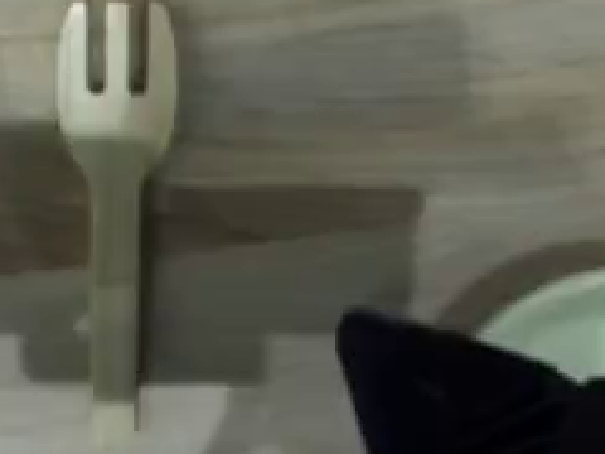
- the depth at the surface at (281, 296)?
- 0.222 m
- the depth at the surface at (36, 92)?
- 0.192 m
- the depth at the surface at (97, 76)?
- 0.189 m
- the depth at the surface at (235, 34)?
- 0.193 m
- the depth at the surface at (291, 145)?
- 0.205 m
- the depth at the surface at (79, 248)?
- 0.208 m
